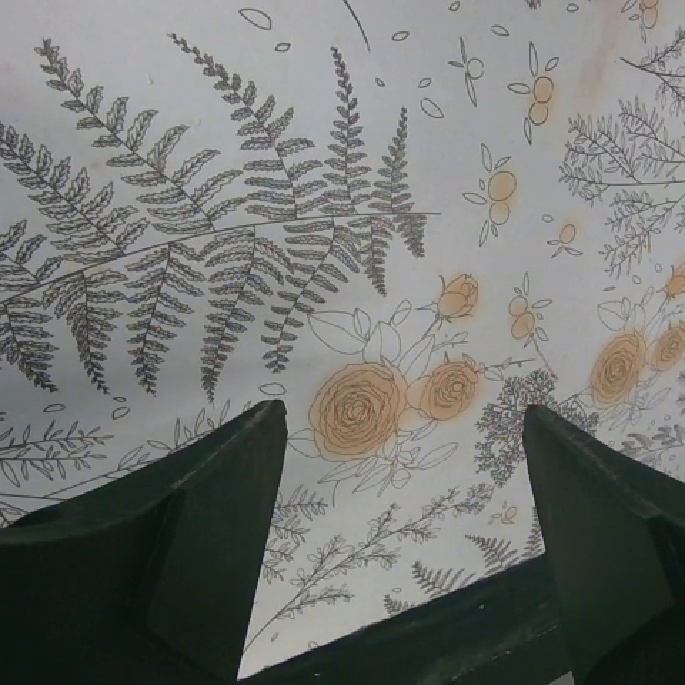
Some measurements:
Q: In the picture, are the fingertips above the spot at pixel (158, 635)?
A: yes
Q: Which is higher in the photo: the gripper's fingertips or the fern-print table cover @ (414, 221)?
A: the fern-print table cover @ (414, 221)
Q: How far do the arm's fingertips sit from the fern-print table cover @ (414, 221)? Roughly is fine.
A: 7 centimetres
